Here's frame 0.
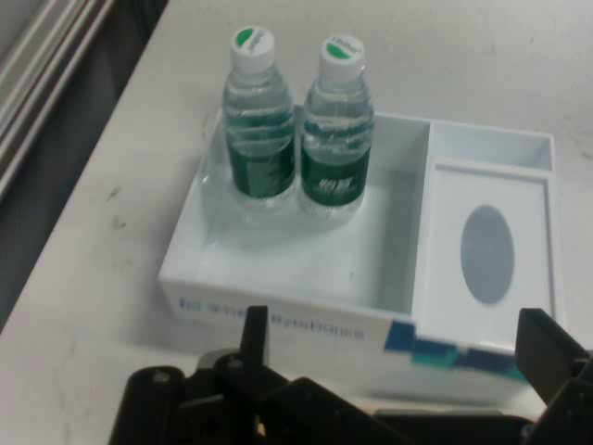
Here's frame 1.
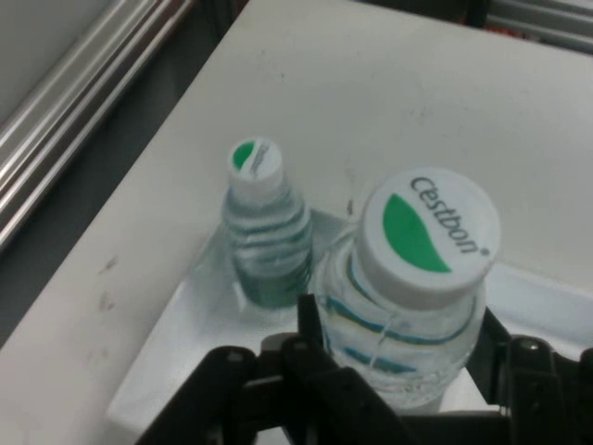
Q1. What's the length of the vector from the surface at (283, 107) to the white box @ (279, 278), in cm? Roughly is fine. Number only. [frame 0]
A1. 15

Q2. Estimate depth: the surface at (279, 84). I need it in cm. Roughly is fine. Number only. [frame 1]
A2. 58

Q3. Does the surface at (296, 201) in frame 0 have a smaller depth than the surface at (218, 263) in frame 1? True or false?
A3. false

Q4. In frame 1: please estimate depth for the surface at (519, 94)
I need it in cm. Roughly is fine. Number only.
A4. 56

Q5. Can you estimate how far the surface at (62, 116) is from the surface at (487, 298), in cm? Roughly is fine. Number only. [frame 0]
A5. 71

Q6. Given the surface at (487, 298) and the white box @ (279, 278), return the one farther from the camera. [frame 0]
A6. white box @ (279, 278)

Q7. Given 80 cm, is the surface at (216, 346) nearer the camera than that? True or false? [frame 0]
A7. true

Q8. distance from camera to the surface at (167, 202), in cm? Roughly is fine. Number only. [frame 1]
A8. 52

